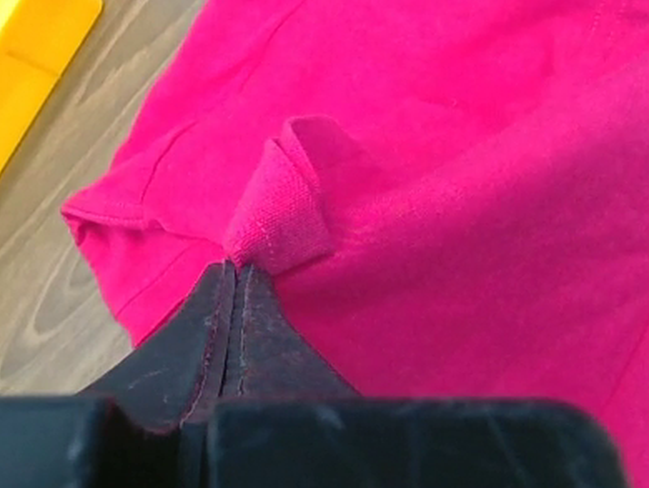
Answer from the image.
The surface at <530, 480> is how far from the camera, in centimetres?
3.3 centimetres

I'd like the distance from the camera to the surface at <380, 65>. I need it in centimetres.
27.7 centimetres

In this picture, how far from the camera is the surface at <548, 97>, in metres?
0.247 metres

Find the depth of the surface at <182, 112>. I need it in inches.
12.2 inches

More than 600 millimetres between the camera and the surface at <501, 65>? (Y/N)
N

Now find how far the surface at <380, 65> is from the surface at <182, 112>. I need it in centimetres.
9.9 centimetres

